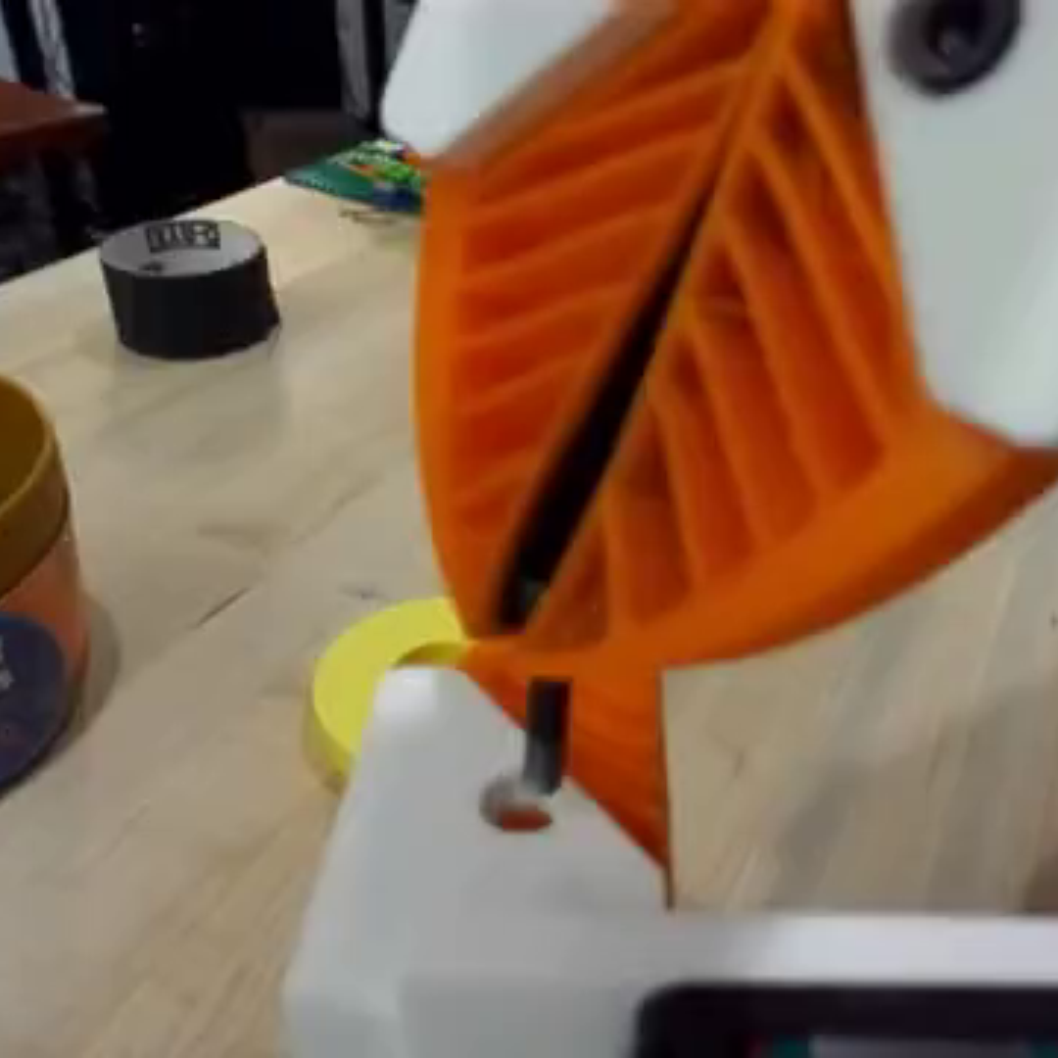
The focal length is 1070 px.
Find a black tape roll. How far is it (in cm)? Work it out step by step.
Location: (186, 265)
Endpoints: (113, 304), (268, 271)
Apparent span = sqrt((268 - 113)^2 + (304 - 271)^2) = 158 px
Actual span: about 8.1 cm
Depth = focal length * actual span / apparent span = 1070 * 8.1 / 158 = 54.9 cm
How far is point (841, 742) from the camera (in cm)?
38.8
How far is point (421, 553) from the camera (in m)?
0.456
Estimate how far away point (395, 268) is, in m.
0.703
